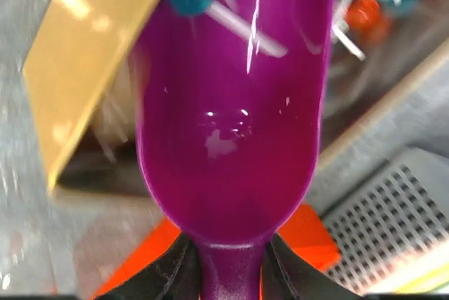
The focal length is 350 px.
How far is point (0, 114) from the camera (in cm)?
13.1
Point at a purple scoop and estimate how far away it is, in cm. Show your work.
Pixel: (228, 132)
Edges: (143, 173), (306, 187)
Span in pixels = sqrt((306 - 143)^2 + (187 - 173)^2) = 164 px
Physical span: about 5.5 cm
Depth = focal length * physical span / span in pixels = 350 * 5.5 / 164 = 11.7 cm
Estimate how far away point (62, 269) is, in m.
0.246
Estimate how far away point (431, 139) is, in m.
0.366
